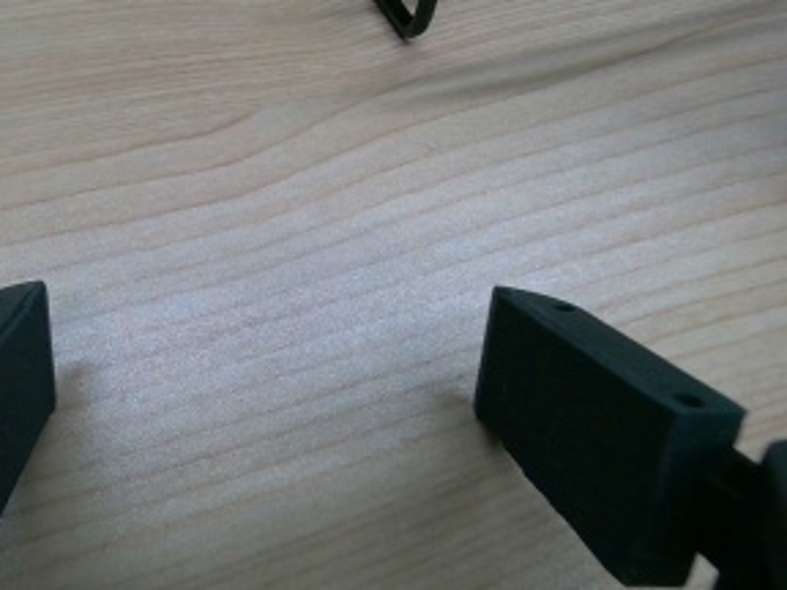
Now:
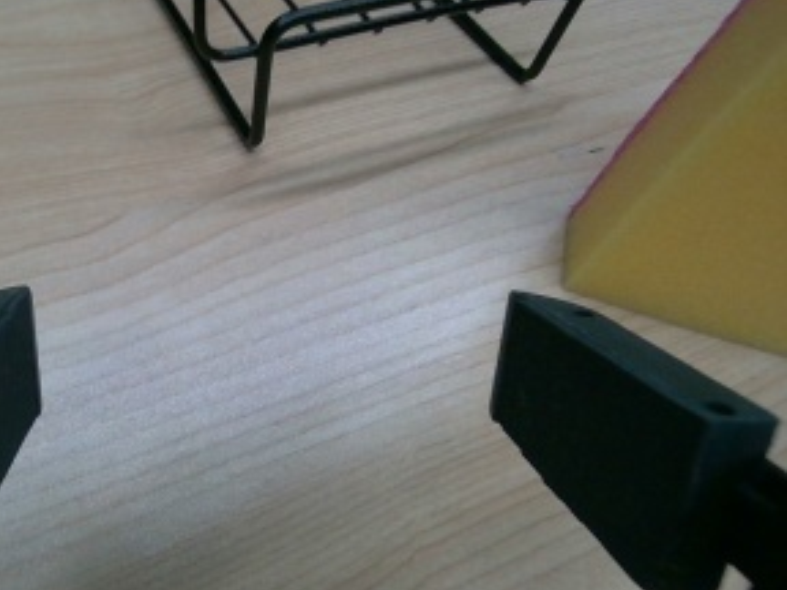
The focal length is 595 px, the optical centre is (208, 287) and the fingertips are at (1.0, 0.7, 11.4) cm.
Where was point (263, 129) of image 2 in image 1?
[430, 18]
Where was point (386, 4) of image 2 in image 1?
out of view
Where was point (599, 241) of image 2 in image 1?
out of view
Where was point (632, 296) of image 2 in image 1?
out of view
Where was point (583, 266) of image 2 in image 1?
out of view
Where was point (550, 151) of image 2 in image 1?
out of view
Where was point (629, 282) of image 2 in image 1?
out of view
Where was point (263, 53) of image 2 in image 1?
out of view
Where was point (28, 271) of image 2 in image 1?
[140, 174]
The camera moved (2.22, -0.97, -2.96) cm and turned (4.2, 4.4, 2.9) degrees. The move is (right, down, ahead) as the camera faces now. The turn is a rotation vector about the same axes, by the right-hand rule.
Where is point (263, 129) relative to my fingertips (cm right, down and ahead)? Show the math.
In image 1: (430, 18)
Lens distortion: small
With the camera's turn undone = (430, 18) rotated by (-4.2, -4.4, -2.9) degrees = (362, 66)
Disparity in x = 362 − 263 = 99 px
Pixels from centre = 362 − 208 = 154 px
Depth = (focal length × move right − pixels from centre × move ahead) ÷ disparity = (595 × 2.22 − 154 × (-2.96)) ÷ 99 = (1320.9 − (-455.84)) ÷ 99 = 1776.74 ÷ 99 = 17.9 cm
Right of the camera = (x − centre x) × depth ÷ focal length = (263 − 208) × 17.9 ÷ 595 = 1.7 cm
Down from the camera = (y − centre y) × depth ÷ focal length = (129 − 287) × 17.9 ÷ 595 = -4.8 cm
Offset = (right, down, depth) − fingertips = (1.7, -4.8, 17.9) − (1.0, 0.7, 11.4) = (0.7, -5.5, 6.5) cm
Would closing now pinch that exact spot? no
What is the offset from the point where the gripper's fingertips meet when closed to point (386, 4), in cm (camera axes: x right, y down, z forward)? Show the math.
In image 1: out of view, so can't triangulate
Depth ≈ 15.3 cm
Right of the camera = (x − centre x) × depth ÷ focal length = (386 − 208) × 15.3 ÷ 595 = 4.6 cm
Down from the camera = (y − centre y) × depth ÷ focal length = (4 − 287) × 15.3 ÷ 595 = -7.3 cm
Offset = (right, down, depth) − fingertips = (4.6, -7.3, 15.3) − (1.0, 0.7, 11.4) = (3.6, -8.0, 3.9) cm
Would closing now pinch that exact spot? no
